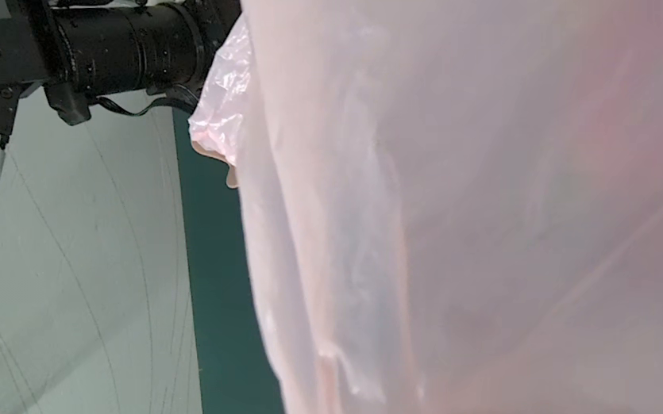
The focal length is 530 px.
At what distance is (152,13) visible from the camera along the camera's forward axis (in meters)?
0.382

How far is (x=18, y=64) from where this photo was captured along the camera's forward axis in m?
0.323

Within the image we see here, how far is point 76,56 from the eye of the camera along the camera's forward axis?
340 millimetres

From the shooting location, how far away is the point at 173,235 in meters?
0.791

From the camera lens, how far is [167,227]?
0.788 m

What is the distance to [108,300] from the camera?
72.4 cm

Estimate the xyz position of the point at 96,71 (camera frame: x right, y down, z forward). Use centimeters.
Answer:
(-14.0, -7.7, 35.0)

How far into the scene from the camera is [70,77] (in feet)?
1.117

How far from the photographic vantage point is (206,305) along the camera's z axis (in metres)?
0.755

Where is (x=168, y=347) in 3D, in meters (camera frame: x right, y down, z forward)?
(-0.216, 0.183, 0.758)

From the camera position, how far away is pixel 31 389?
656 millimetres
